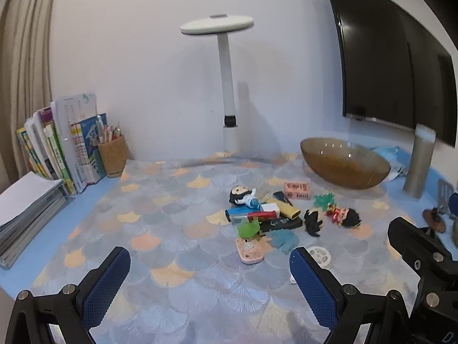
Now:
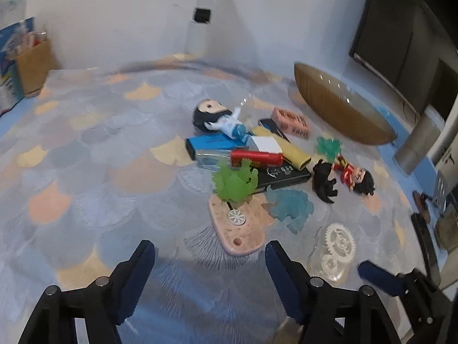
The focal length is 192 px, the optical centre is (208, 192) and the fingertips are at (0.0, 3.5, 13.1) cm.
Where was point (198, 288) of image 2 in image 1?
[225, 276]
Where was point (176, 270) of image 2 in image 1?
[215, 269]
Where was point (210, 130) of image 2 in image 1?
[238, 204]
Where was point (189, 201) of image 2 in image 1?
[225, 240]
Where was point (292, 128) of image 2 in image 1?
[296, 194]
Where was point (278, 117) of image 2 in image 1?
[286, 189]
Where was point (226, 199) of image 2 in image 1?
[244, 237]
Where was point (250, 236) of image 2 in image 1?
[254, 253]
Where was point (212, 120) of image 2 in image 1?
[239, 198]
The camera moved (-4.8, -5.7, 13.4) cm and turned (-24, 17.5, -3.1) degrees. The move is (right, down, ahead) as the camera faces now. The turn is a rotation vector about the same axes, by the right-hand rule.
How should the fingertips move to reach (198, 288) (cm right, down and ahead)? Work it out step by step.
Match in image 1: (225, 276)
Lens distortion: small
Corrected for the turn = (225, 276) rotated by (24, -17.5, 3.1) degrees = (164, 190)
Parallax in y = 190 - 288 = -98 px
Pixels from centre = 190 - 192 = -2 px
Depth = (focal length · move down - pixels from centre · move ahead) / parallax = (192 · (-5.7) - (-2) · 13.4) / (-98) = (-1094.4 - (-26.8)) / (-98) = -1067.6 / (-98) = 10.9 cm
Right of the camera ≈ -0.6 cm
Down from the camera ≈ 6.0 cm
Offset = (right, down, depth) - fingertips = (-0.6, 6.0, 10.9) - (0.0, 3.5, 13.1) = (-0.6, 2.5, -2.2) cm
Would closing now pinch that exact spot? maybe
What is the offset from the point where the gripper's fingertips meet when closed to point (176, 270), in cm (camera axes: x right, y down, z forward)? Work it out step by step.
Match in image 1: (215, 269)
Lens distortion: small
Corrected for the turn = (215, 269) rotated by (24, -17.5, 3.1) degrees = (154, 184)
Parallax in y = 184 - 270 = -86 px
Pixels from centre = 184 - 192 = -8 px
Depth = (focal length · move down - pixels from centre · move ahead) / parallax = (192 · (-5.7) - (-8) · 13.4) / (-86) = (-1094.4 - (-107.2)) / (-86) = -987.2 / (-86) = 11.5 cm
Right of the camera ≈ -2.0 cm
Down from the camera ≈ 4.9 cm
Offset = (right, down, depth) - fingertips = (-2.0, 4.9, 11.5) - (0.0, 3.5, 13.1) = (-2.0, 1.4, -1.6) cm
Would closing now pinch that exact spot? maybe
